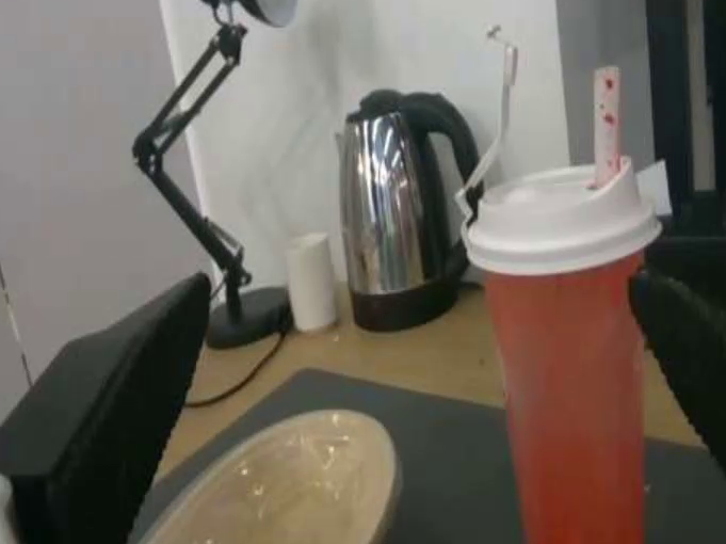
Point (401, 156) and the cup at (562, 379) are 46 centimeters apart.
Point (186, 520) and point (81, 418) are 29 centimeters apart.
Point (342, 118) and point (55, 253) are 65 centimeters apart.
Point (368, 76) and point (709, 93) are 77 centimeters apart.
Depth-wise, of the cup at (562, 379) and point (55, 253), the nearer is the cup at (562, 379).
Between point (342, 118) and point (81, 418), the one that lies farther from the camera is point (342, 118).
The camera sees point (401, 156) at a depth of 67 centimeters.
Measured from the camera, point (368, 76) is 81 centimeters away.
